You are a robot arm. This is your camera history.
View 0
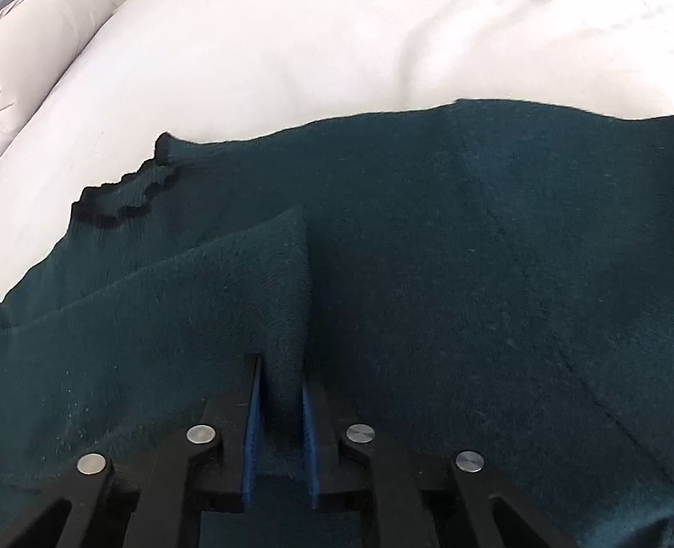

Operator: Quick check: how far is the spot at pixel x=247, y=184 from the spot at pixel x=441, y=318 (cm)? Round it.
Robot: 11 cm
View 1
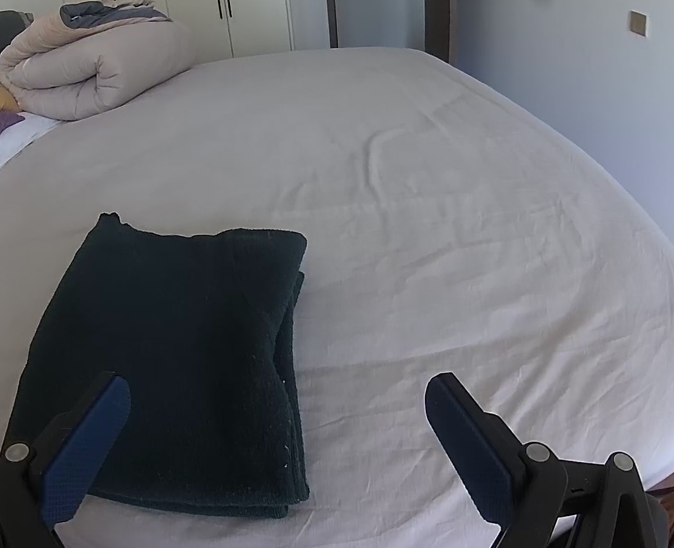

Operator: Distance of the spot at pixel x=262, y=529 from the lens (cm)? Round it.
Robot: 14 cm
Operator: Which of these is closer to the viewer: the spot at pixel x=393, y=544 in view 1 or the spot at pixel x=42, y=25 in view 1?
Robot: the spot at pixel x=393, y=544 in view 1
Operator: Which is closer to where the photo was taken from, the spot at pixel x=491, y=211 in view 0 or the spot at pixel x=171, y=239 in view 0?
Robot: the spot at pixel x=491, y=211 in view 0
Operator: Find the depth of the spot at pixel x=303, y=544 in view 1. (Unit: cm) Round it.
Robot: 14 cm
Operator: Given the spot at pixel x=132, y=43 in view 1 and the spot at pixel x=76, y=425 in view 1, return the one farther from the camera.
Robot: the spot at pixel x=132, y=43 in view 1
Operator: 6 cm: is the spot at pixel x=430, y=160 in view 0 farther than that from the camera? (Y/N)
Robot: Y
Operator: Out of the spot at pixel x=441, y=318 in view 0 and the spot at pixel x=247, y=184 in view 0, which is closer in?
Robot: the spot at pixel x=441, y=318 in view 0
